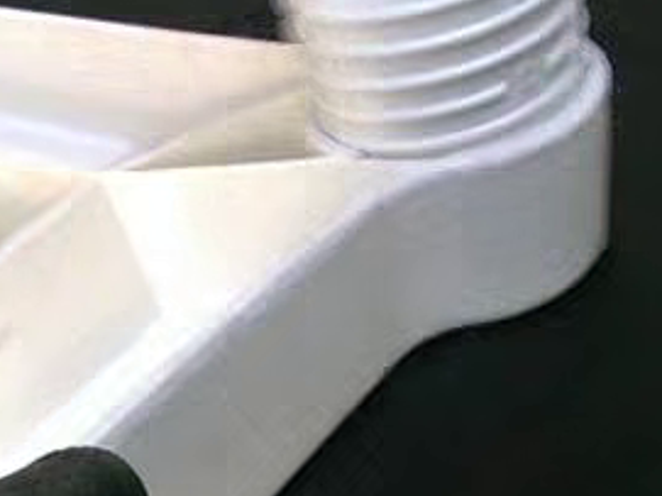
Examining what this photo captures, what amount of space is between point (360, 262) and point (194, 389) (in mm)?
47

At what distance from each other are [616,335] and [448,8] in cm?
7.6

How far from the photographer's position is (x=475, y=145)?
0.18 meters

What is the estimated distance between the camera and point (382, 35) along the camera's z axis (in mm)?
175

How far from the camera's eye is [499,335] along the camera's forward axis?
20.8 centimetres

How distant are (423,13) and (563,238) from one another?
5.7 centimetres

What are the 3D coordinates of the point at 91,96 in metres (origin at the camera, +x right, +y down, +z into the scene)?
(-0.061, -0.038, 0.266)

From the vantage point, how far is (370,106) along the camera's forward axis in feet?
0.60

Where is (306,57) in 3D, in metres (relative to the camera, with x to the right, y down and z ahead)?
(-0.004, -0.035, 0.191)

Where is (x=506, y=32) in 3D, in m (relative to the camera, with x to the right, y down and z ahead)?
(0.030, -0.037, 0.176)

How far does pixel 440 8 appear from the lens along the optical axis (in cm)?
17.1

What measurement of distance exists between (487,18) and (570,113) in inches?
1.04

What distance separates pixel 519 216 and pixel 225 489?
0.08 metres

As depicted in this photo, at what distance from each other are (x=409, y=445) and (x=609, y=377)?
0.04m

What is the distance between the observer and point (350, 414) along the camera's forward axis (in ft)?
0.64

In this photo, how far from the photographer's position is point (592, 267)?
220mm

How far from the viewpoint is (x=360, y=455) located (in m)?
0.19

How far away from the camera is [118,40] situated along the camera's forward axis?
249mm
